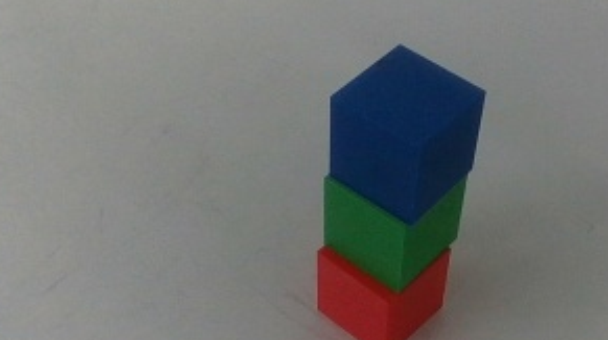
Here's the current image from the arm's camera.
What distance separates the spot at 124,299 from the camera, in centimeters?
About 51.8cm.
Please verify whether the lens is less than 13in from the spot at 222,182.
No.
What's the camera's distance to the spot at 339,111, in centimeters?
About 41.0cm.
